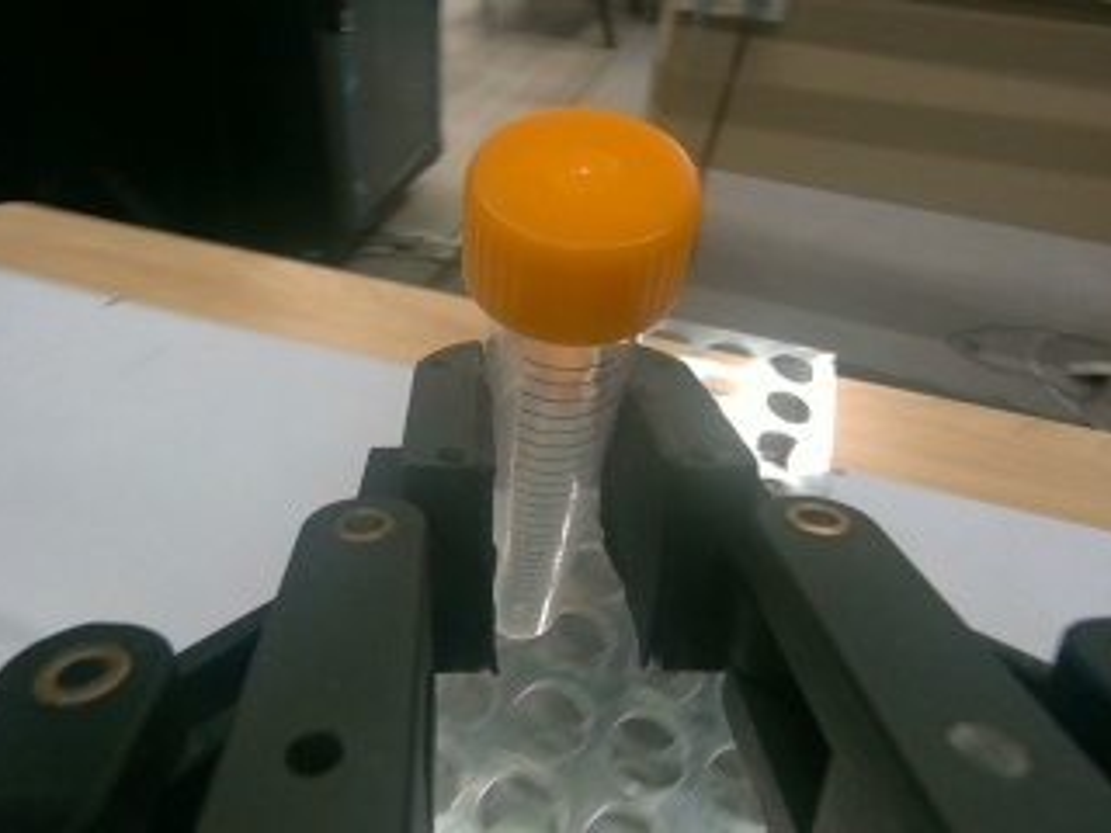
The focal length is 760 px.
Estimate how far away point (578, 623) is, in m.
0.20
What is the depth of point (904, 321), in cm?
171.8
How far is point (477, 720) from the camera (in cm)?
18.2
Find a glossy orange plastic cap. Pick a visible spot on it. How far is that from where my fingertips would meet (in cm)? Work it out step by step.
Where the fingertips would meet: at (552, 460), depth ≈ 11.2 cm
Glossy orange plastic cap: at (581, 196), depth ≈ 5.7 cm
Ahead = object depth - fingertip depth = 5.7 - 11.2 = -5.5 cm
Right of the fingertips ≈ -0.2 cm
Down from the fingertips ≈ -2.3 cm
Total distance = √(ahead² + right² + down²) = √((-5.5)² + (-0.2)² + (-2.3)²) = 6.0 cm
